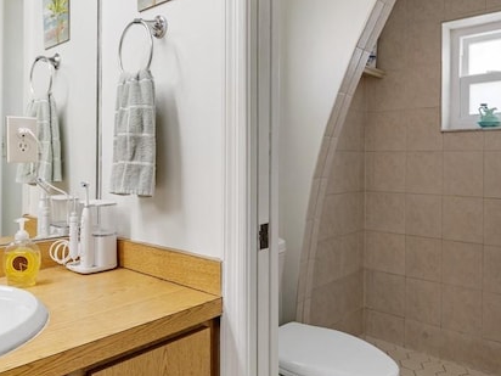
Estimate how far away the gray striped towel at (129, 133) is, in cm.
112.3
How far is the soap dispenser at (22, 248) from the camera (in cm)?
106.7
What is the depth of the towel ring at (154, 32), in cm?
117.5
